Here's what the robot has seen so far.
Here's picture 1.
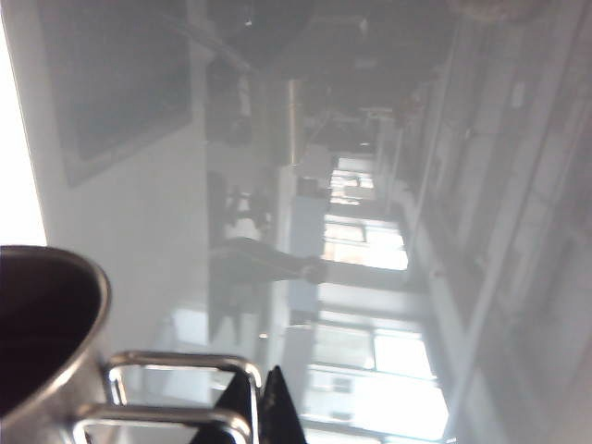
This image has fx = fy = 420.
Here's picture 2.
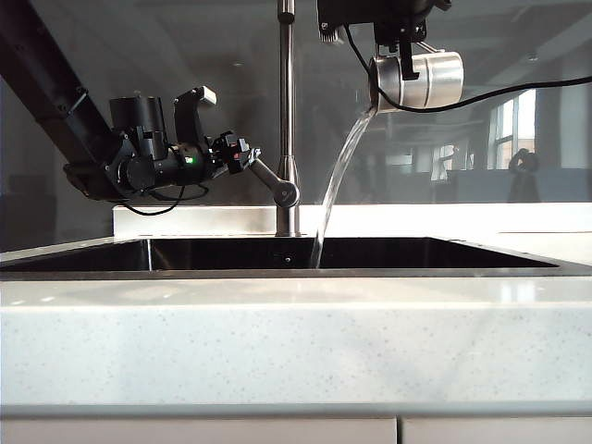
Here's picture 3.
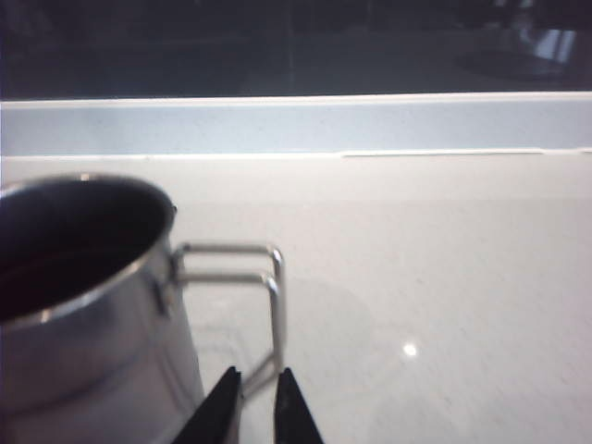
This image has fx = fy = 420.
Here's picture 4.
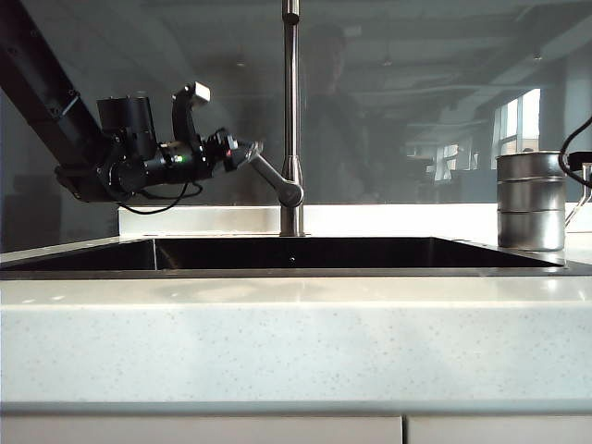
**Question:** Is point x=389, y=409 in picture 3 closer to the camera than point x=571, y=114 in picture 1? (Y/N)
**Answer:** Y

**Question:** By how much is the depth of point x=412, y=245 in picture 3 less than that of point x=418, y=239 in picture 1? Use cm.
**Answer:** 5.4

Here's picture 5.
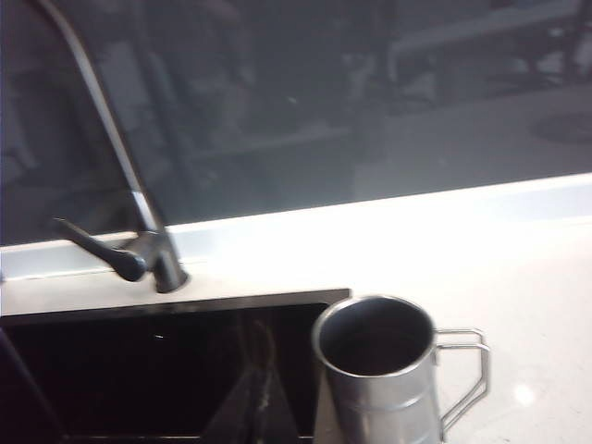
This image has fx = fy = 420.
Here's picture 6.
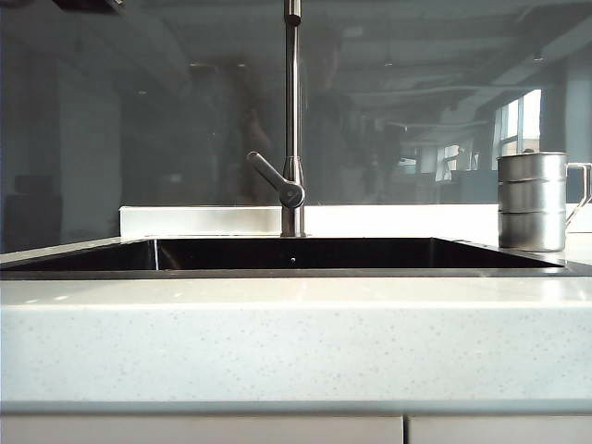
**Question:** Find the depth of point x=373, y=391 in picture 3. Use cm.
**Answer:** 18.9

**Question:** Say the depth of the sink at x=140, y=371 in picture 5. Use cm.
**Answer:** 53.5

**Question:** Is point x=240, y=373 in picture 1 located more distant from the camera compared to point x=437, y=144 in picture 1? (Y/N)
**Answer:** N

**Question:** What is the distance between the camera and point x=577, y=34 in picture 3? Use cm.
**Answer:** 38.1

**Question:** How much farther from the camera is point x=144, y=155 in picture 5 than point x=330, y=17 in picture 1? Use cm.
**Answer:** 30.6

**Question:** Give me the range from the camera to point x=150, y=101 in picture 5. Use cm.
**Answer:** 54.0

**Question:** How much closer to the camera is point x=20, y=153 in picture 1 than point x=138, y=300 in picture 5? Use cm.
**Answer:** 23.8

